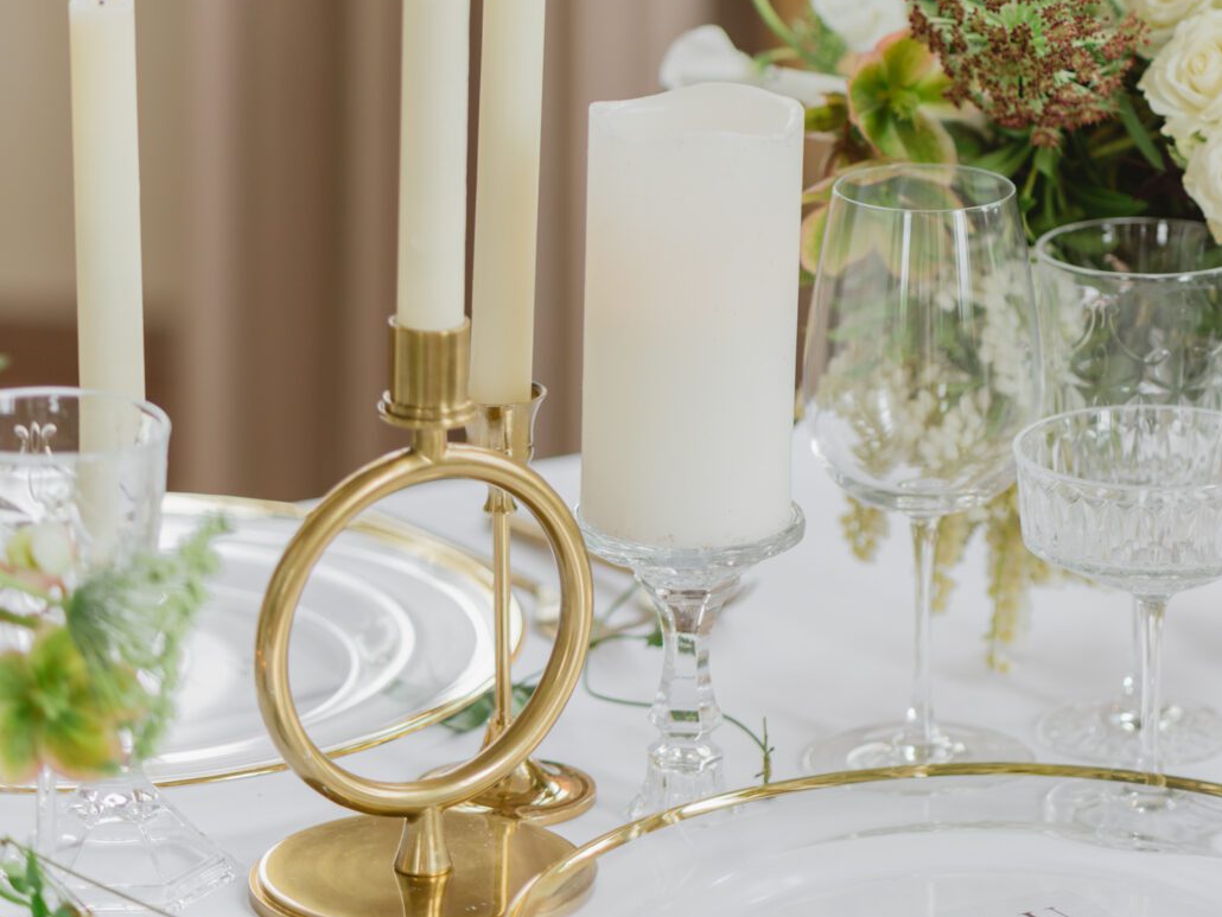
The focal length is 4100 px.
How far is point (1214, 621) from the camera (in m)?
1.683
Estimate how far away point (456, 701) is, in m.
1.536
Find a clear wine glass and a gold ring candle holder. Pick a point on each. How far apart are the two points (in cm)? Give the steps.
Clear wine glass: pixel (921, 392), depth ≈ 146.8 cm
Gold ring candle holder: pixel (477, 803), depth ≈ 145.8 cm
Difference in the image plane ≈ 21.5 cm
Depth difference = 146.8 − 145.8 = 1.0 cm
Distance = √(difference in the image plane² + depth difference²) = √(21.5² + 1.0²) = 21.5 cm
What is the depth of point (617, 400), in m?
1.406
